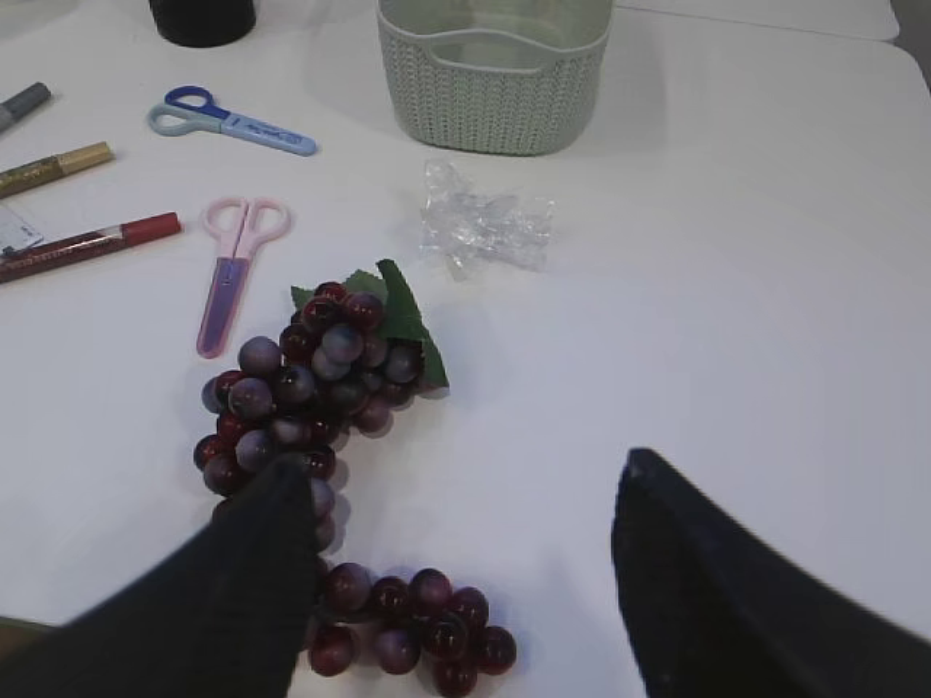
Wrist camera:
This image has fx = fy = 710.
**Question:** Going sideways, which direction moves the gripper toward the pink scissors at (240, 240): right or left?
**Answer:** Left

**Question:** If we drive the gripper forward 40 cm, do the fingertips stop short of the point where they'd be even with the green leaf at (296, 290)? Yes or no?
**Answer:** No

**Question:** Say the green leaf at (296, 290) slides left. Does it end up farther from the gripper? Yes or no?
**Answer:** Yes

